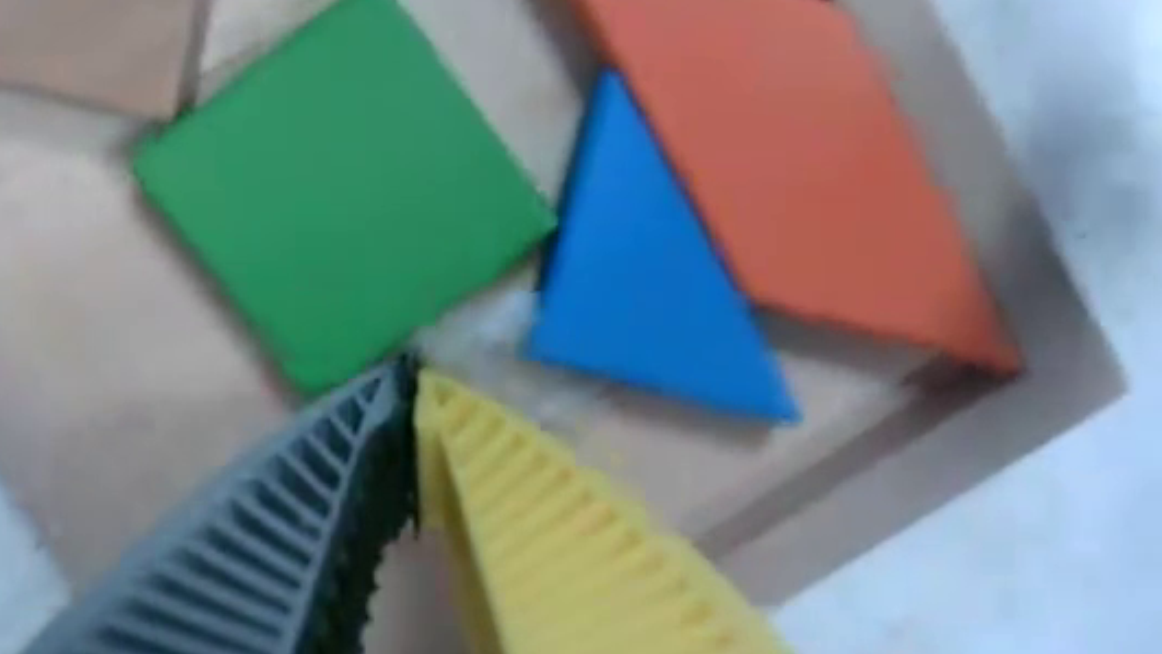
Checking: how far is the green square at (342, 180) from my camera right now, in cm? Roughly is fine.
roughly 11 cm
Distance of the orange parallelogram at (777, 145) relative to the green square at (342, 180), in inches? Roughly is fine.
roughly 2 in
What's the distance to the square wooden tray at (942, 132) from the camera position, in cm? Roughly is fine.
roughly 12 cm
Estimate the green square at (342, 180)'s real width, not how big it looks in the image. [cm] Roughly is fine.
roughly 4 cm
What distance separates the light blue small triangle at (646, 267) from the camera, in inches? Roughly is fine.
roughly 5 in
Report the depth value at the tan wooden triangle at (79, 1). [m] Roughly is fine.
roughly 0.11 m
